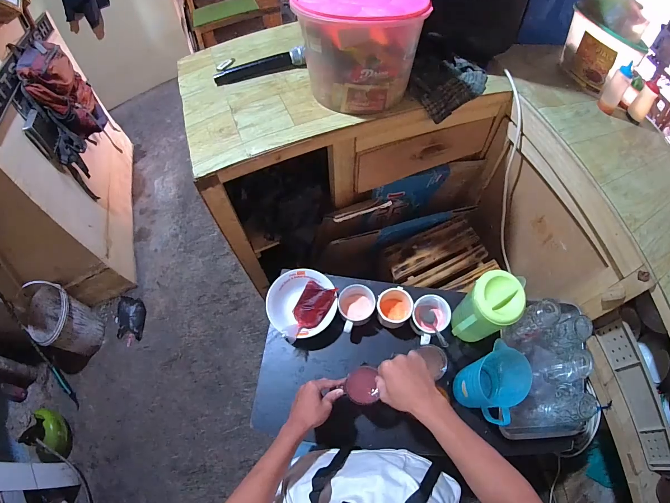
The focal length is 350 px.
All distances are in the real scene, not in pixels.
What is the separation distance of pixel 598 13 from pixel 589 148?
1.290 ft

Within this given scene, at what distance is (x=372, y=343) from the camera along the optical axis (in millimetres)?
765

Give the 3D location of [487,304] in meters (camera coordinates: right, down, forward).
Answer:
(0.279, 0.096, 0.584)

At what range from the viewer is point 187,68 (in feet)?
2.62

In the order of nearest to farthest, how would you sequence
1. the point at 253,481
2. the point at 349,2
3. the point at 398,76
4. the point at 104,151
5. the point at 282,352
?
the point at 253,481, the point at 349,2, the point at 398,76, the point at 282,352, the point at 104,151

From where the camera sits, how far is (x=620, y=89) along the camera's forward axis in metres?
0.62

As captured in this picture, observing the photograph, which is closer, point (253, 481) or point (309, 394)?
point (253, 481)

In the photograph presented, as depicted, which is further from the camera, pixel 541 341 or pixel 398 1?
pixel 541 341

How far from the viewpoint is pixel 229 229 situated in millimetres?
772

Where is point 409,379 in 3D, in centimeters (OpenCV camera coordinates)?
(11.6, 20.0, 50.3)

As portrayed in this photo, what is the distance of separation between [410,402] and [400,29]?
62.5cm

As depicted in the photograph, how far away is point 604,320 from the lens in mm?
716

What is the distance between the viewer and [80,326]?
4.259ft

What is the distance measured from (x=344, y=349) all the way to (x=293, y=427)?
268 mm

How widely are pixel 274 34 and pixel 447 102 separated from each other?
0.54m

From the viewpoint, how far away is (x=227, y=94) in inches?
28.61

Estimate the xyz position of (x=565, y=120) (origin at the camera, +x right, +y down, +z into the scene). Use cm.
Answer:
(56.0, -32.6, 66.2)

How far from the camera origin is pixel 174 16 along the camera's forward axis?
6.575ft

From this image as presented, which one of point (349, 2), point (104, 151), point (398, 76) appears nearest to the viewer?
point (349, 2)

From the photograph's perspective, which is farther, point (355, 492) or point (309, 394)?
point (309, 394)

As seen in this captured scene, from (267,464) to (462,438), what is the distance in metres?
0.30

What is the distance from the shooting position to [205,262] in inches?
65.07

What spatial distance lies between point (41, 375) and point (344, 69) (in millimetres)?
2003
